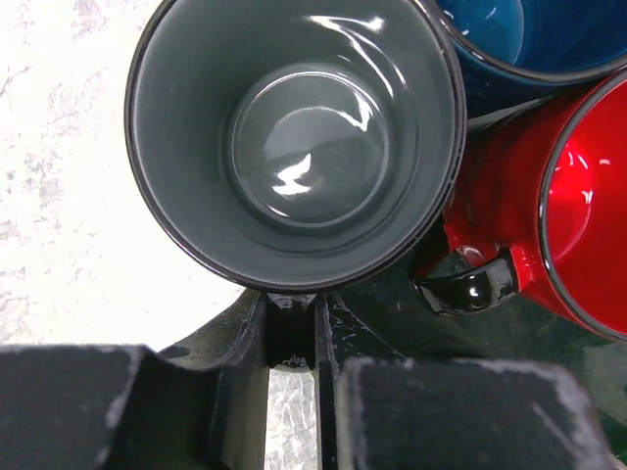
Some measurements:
**Between the red cup at <577, 207> and the dark grey-green cup at <294, 137>, what's the distance?**
around 0.139 metres

**Between point <522, 202> and point <406, 214>, what's the distance?**
around 0.040 metres

**Between point <451, 158> and point <318, 244>, what's the distance?**
around 0.048 metres

